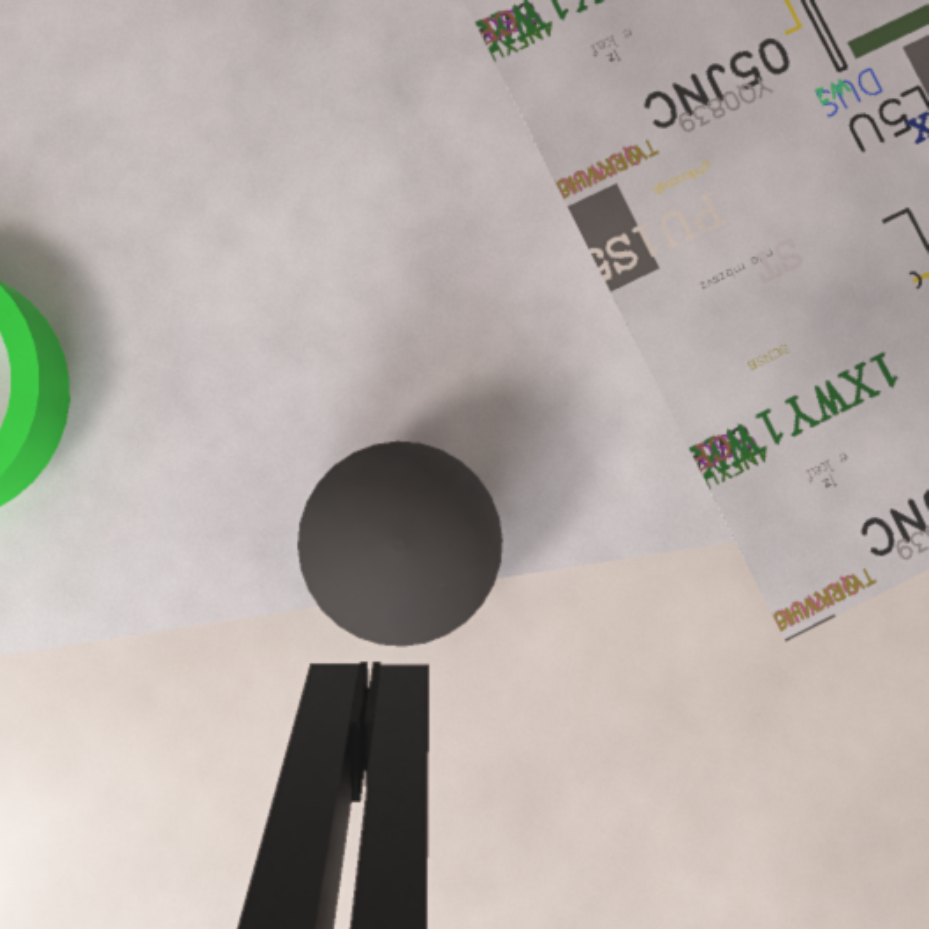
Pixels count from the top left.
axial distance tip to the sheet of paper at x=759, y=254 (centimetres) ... 19.1
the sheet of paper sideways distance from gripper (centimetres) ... 13.6 right
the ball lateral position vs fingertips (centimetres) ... 0.2 right
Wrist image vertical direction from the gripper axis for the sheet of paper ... up
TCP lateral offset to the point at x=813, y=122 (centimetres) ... 15.8 right
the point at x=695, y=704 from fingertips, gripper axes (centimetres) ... 10.9 right / 8.9 down / 12.8 forward
